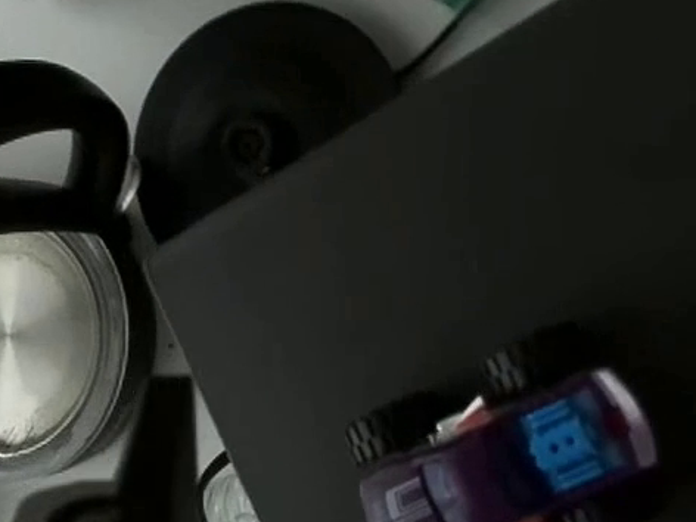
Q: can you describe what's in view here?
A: a purple toy vehicle with chunky black tires and a bright blue part sits on a dark, flat surface. to the left there's a shiny metal kettle with a black handle, and a round black base with a cord is near the top. the surface behind them is pale.
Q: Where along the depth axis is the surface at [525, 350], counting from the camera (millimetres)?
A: Approximately 259 mm.
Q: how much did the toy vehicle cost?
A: i can't tell its price from the photo.
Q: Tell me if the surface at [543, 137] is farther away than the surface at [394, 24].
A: No.
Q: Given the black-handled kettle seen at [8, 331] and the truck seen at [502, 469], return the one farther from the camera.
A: The black-handled kettle is more distant.
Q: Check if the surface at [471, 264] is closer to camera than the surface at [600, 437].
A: No.
